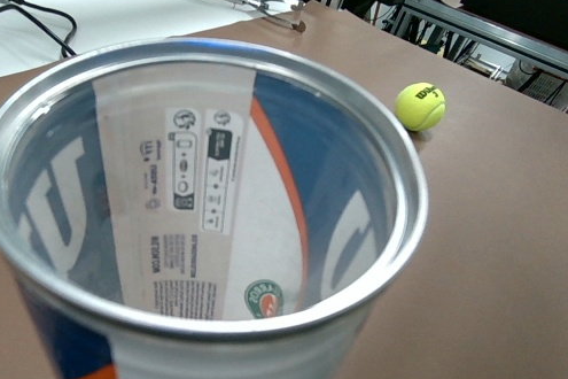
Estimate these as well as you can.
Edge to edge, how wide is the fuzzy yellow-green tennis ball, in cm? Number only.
6.8

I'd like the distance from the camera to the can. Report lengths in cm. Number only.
14.8

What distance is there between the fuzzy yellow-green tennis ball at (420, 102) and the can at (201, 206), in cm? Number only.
58.7

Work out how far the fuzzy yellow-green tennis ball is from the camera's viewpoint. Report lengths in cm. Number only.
63.0

